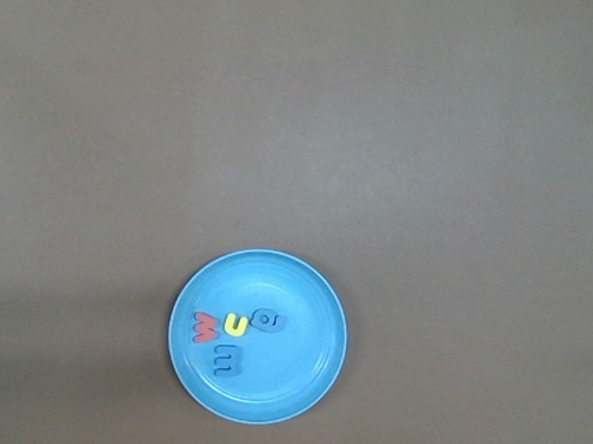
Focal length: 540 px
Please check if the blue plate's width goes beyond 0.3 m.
No
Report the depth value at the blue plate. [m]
0.609 m
